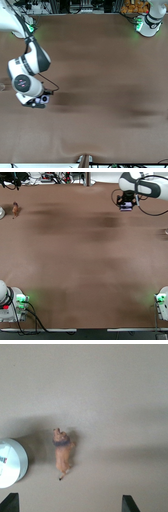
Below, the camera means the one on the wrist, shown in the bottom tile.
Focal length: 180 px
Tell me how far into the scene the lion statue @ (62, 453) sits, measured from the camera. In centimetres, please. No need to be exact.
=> 35
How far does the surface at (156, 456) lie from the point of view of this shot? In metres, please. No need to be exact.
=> 0.37
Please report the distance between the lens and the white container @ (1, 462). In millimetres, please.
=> 414
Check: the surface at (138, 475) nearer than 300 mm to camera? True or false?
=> False
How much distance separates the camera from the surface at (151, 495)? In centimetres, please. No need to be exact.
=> 38
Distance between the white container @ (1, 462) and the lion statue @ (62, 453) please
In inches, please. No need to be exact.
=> 7
